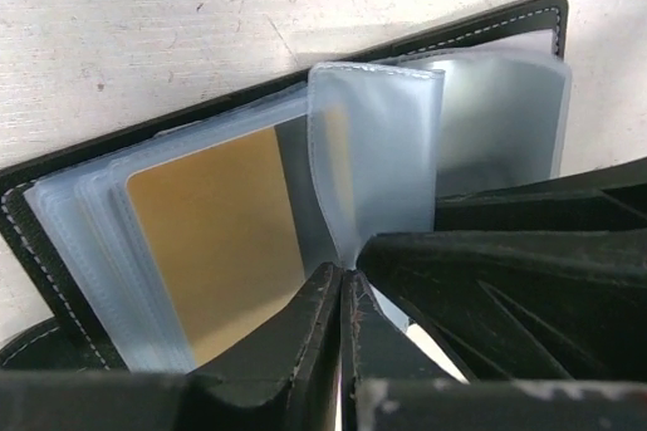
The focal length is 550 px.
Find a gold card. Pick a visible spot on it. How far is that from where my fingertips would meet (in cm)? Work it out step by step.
Where the fingertips would meet: at (341, 278), depth ≈ 14.9 cm
Gold card: at (209, 197), depth ≈ 13.4 cm
Forward = object depth - fingertip depth = 13.4 - 14.9 = -1.5 cm
Right of the fingertips ≈ -3.2 cm
Down from the fingertips ≈ -2.2 cm
Distance = √(forward² + right² + down²) = √((-1.5)² + (-3.2)² + (-2.2)²) = 4.2 cm
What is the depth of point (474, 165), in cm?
16.2
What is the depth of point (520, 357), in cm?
12.4
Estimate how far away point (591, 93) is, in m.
0.19
